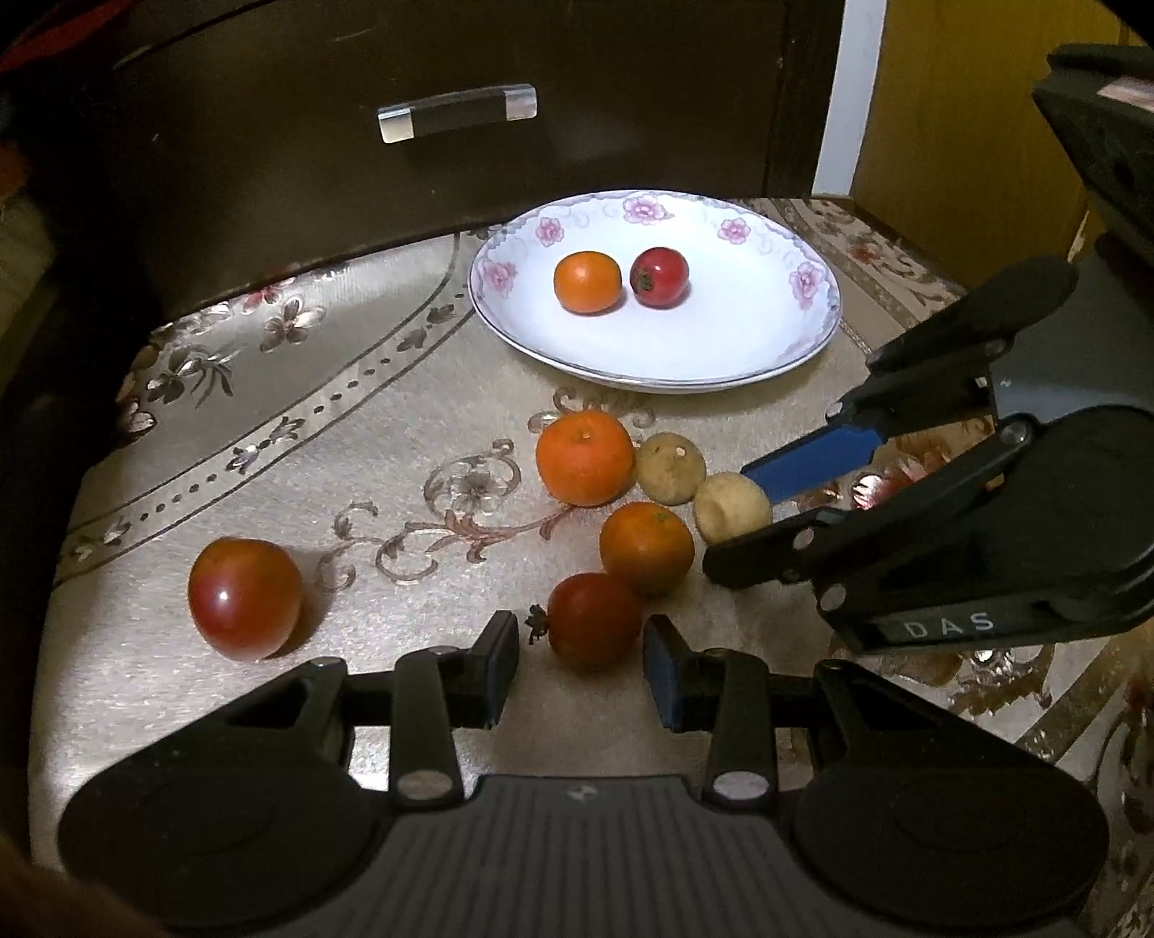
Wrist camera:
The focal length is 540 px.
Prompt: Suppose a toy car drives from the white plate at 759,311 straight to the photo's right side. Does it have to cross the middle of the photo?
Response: No

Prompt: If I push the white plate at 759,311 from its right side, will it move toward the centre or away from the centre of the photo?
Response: Toward the centre

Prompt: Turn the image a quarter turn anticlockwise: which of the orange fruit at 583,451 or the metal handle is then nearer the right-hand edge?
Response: The orange fruit

